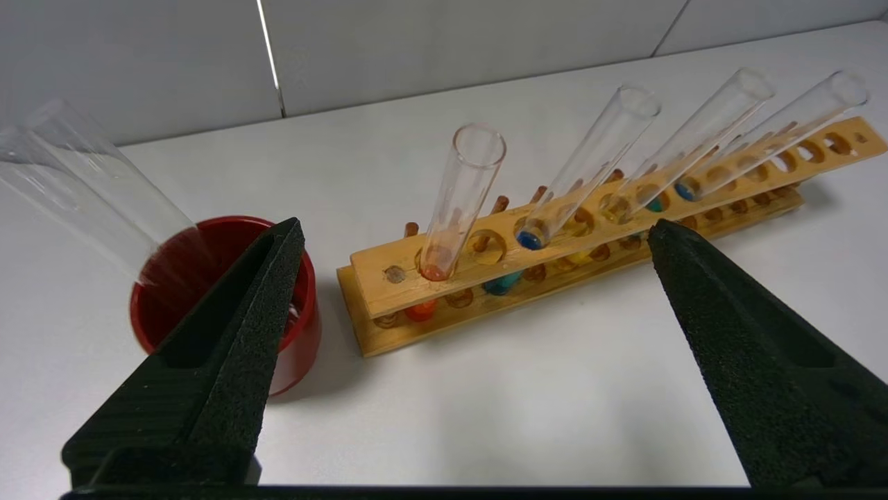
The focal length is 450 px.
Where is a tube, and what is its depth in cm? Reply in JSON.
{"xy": [732, 105], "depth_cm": 19.2}
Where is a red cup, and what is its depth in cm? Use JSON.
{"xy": [232, 231], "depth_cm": 23.1}
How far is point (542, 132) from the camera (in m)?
0.417
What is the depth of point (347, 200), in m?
0.351
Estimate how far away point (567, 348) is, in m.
0.315
